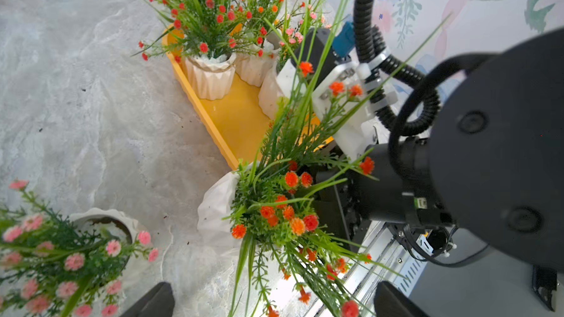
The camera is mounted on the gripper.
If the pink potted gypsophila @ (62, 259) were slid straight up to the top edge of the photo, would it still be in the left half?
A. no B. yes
B
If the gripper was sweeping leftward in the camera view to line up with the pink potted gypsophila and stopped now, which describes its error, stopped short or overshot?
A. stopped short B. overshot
A
